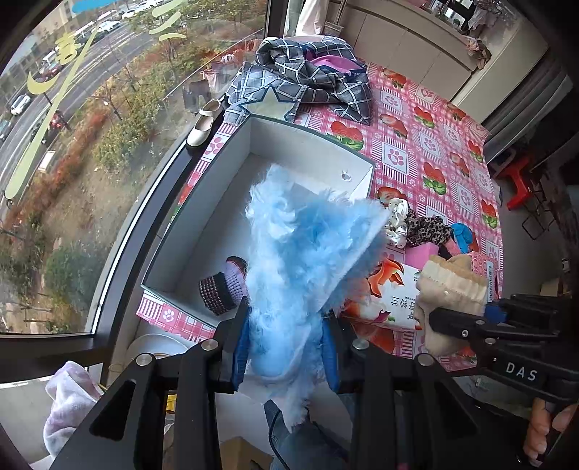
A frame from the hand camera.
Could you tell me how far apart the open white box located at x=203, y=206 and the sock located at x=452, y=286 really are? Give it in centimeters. They're about 30 cm apart.
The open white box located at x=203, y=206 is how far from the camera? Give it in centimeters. The open white box located at x=203, y=206 sits about 29 cm away.
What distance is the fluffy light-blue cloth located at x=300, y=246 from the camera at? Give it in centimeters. Roughly 9 cm from the viewpoint.
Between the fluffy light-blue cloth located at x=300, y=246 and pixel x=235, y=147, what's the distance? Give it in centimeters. About 27 cm.
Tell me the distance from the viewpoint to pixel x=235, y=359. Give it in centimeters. Depth: 7 cm.
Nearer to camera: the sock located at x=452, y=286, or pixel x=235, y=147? The sock located at x=452, y=286 is the nearer one.
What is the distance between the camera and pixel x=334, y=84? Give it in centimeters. The depth is 40 cm.
